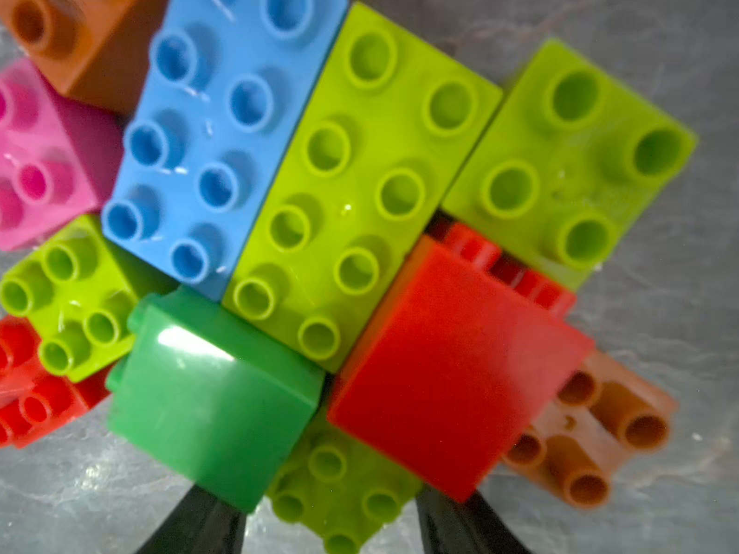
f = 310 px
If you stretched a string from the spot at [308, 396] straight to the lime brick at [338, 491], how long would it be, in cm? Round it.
3 centimeters.
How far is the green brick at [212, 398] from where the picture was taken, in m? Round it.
0.06 meters.
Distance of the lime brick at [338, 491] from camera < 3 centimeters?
Nope.
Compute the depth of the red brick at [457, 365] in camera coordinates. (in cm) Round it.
6 centimeters.
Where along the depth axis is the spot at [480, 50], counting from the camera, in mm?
75 millimeters.
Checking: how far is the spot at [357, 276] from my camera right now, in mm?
63 millimeters.
